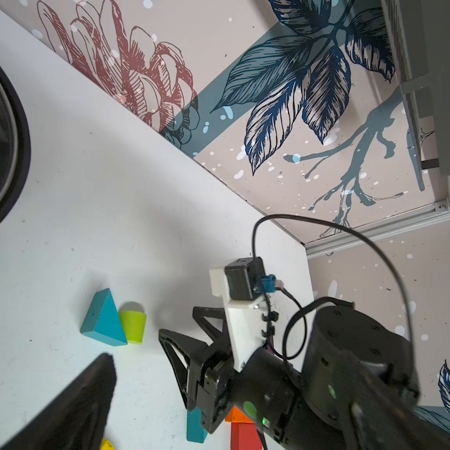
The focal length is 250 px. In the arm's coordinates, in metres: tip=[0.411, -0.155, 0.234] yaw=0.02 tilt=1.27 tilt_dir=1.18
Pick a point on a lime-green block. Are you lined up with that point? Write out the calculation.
Lime-green block: at (133, 319)
Going straight down, the gripper lands at: (15, 385)
Error right in the picture ≈ 0.085 m
Error up in the picture ≈ 0.062 m
Picture right, in the arm's axes = (cos(yaw), sin(yaw)) = (cos(0.02), sin(0.02)) = (1.000, 0.020)
Picture up, in the arm's axes = (-sin(yaw), cos(yaw)) = (-0.020, 1.000)
Move = error right × picture right + error up × picture up = 0.085 × (1.000, 0.020) + 0.062 × (-0.020, 1.000) = (0.084, 0.064) m
Goal = tip + move = (0.411, -0.155) + (0.084, 0.064) = (0.495, -0.091) m
Distance to move = √(0.084² + 0.064²) = 0.106 m
Lined up (within 0.02 m)? 0.106 ≥ 0.02, so no
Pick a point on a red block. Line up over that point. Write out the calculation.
Red block: at (243, 433)
Going straight down, the gripper lands at: (15, 385)
Error right in the picture ≈ 0.297 m
Error up in the picture ≈ -0.047 m
Picture right, in the arm's axes = (cos(yaw), sin(yaw)) = (cos(0.02), sin(0.02)) = (1.000, 0.020)
Picture up, in the arm's axes = (-sin(yaw), cos(yaw)) = (-0.020, 1.000)
Move = error right × picture right + error up × picture up = 0.297 × (1.000, 0.020) + (-0.047) × (-0.020, 1.000) = (0.298, -0.041) m
Goal = tip + move = (0.411, -0.155) + (0.298, -0.041) = (0.709, -0.196) m
Distance to move = √(0.298² + (-0.041)²) = 0.301 m
Already lined up (within 0.02 m)? 0.301 ≥ 0.02, so no
